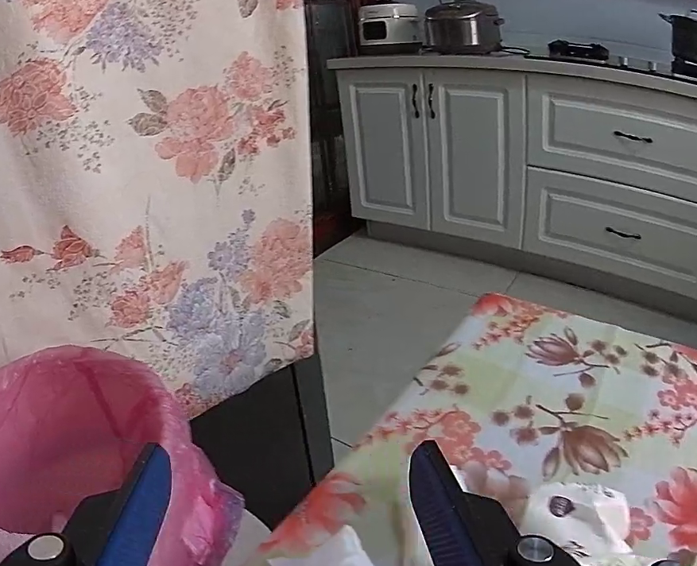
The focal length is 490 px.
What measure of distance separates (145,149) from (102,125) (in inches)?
2.42

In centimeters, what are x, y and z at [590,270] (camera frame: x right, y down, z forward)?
(87.7, -6.2, 162.5)

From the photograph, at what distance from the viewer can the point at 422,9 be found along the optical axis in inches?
80.57

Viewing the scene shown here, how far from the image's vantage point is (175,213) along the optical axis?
526 millimetres

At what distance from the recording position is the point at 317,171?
223.0cm

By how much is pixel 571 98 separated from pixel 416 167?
0.676m

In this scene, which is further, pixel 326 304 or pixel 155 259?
pixel 326 304

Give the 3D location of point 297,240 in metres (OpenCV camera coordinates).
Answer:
(-0.072, -0.061, 0.702)

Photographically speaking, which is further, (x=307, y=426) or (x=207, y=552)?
(x=307, y=426)

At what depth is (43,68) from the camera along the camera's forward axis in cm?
34.7

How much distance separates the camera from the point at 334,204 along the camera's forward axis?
233.9cm

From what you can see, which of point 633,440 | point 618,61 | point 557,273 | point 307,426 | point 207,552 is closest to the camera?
point 207,552

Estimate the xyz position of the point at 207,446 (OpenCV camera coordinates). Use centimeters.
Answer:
(-20.5, 23.8, 66.6)

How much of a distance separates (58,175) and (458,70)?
1503 mm

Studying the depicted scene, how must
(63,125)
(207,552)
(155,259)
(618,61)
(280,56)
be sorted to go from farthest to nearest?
(618,61)
(280,56)
(155,259)
(63,125)
(207,552)

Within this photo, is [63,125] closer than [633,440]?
No

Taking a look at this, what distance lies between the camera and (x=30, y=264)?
0.399 meters

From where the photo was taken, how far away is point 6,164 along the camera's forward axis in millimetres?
357

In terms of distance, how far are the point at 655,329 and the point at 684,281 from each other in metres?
0.197

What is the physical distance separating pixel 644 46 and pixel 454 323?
4.570 ft

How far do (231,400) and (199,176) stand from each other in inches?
13.06

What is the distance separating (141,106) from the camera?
0.464m

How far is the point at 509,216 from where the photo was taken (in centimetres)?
172.5
